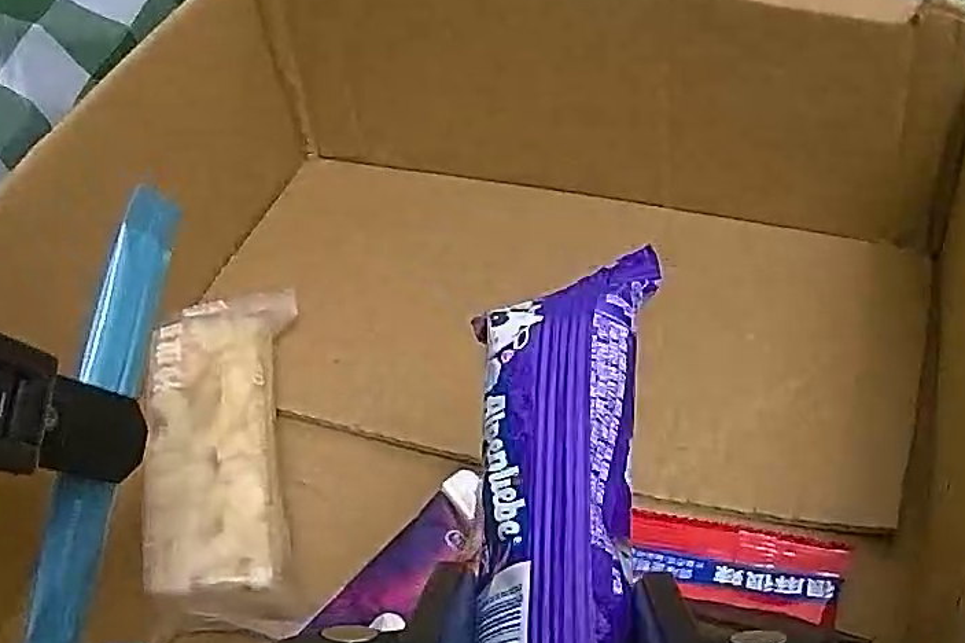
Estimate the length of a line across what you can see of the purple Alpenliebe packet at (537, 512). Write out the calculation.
Physical span: about 2.1 cm
Edge pixels: (481, 510), (629, 516)
Span in the image = sqrt((629 - 481)^2 + (516 - 510)^2) = 148 px
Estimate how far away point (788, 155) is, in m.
0.356
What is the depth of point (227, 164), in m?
0.380
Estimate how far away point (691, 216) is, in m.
0.388
